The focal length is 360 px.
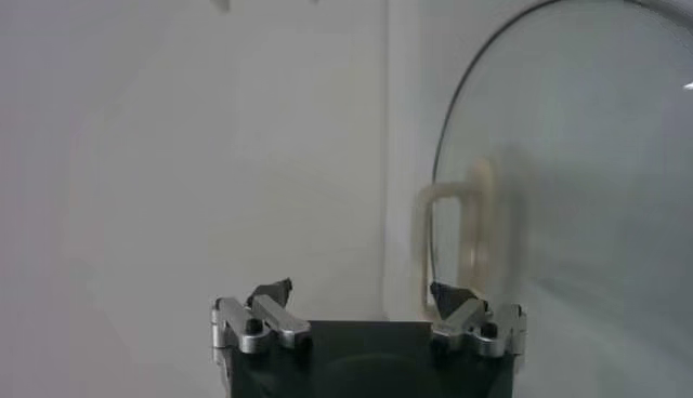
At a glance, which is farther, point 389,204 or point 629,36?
point 389,204

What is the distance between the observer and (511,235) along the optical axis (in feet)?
0.804

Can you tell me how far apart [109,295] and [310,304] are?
32.8cm

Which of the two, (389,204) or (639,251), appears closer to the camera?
(639,251)

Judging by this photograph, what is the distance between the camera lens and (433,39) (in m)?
0.361

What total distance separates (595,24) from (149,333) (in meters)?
0.702

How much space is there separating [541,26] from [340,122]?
1.242 feet

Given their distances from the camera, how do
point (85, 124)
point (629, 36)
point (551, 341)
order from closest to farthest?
point (629, 36), point (551, 341), point (85, 124)

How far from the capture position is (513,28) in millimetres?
230

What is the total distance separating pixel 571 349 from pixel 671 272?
0.250ft

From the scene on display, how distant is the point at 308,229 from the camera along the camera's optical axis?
1.954 feet

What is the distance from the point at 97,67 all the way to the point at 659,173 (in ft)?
2.049

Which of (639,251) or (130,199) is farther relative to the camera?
(130,199)

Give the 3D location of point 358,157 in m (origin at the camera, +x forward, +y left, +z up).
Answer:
(0.577, -0.017, 0.070)

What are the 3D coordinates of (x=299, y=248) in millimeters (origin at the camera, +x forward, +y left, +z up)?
(602, 82, -81)

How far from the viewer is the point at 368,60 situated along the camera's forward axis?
543 mm

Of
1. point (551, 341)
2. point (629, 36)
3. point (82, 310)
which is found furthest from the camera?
point (82, 310)

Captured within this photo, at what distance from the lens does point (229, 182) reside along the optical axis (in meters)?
0.560

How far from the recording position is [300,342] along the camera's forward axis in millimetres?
150

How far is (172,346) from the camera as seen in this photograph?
61.2cm

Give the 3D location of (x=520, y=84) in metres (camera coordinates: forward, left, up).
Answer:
(0.227, -0.110, 0.074)

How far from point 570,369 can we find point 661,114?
0.140 metres

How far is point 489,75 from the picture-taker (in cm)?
26.2
